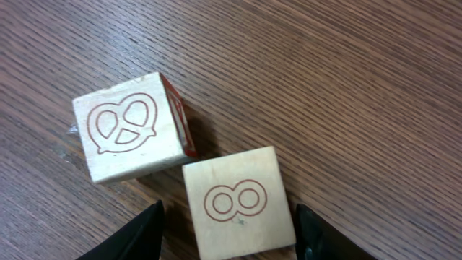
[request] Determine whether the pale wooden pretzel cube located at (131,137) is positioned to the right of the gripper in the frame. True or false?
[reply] false
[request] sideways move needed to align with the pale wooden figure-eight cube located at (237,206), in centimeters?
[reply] 0.3 cm right
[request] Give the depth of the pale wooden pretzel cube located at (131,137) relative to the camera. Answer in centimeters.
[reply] 7.4 cm
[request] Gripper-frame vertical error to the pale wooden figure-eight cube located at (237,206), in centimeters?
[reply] 2.1 cm up
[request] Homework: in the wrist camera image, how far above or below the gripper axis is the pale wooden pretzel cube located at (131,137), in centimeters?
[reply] 3.8 cm up
